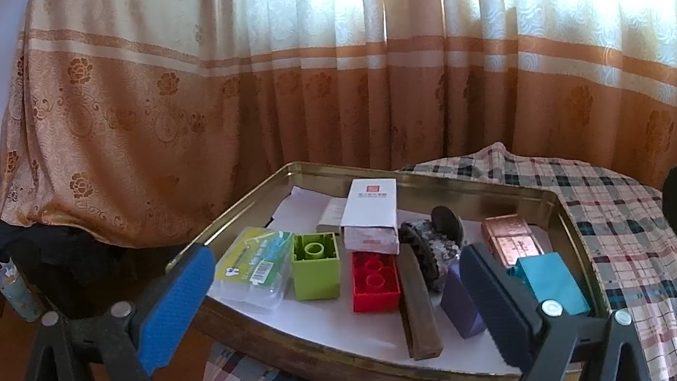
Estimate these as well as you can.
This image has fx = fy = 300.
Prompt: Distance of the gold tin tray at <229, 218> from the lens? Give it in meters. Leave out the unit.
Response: 0.23

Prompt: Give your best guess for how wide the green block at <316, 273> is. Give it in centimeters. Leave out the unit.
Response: 3

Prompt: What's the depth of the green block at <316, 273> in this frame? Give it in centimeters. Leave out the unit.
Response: 19

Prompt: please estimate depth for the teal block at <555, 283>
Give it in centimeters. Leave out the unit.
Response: 14

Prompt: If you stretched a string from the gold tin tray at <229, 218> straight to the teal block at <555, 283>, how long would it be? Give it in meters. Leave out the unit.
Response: 0.25

